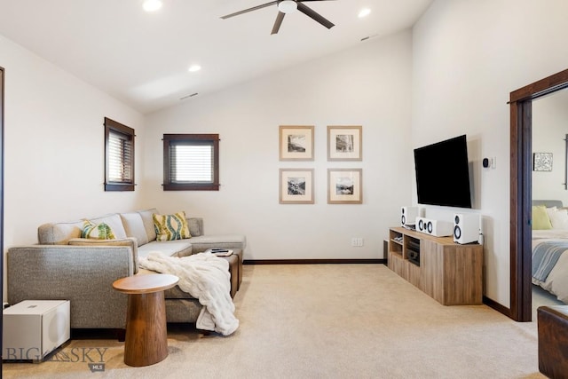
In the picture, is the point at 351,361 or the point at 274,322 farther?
the point at 274,322

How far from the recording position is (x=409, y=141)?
5.53m

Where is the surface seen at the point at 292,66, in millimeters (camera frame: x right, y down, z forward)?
(138, -2025, 5477)

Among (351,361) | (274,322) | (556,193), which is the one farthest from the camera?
(556,193)

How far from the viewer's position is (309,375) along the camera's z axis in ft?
7.14

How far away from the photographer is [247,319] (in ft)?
10.3

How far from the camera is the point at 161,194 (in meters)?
5.51

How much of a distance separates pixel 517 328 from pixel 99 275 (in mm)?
3576

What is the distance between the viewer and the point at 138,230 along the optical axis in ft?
14.4

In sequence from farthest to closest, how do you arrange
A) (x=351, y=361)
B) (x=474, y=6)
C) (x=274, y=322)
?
(x=474, y=6), (x=274, y=322), (x=351, y=361)

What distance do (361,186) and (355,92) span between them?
1555 millimetres

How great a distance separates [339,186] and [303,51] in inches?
85.9

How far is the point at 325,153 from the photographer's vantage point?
5508 millimetres

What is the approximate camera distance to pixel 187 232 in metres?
5.02

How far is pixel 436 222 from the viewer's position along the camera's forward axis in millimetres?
4117

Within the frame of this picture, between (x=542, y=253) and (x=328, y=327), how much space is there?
2811 mm

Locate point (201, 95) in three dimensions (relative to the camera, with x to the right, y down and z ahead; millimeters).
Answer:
(-1335, -1530, 5426)

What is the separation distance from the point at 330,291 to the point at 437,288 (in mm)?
1188

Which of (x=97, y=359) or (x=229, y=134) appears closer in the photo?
(x=97, y=359)

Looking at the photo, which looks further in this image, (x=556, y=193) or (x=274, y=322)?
(x=556, y=193)

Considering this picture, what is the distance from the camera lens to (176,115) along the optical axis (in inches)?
217

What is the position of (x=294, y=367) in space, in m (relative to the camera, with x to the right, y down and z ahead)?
(0.07, 1.21, 2.28)

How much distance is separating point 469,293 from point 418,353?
1.49 m
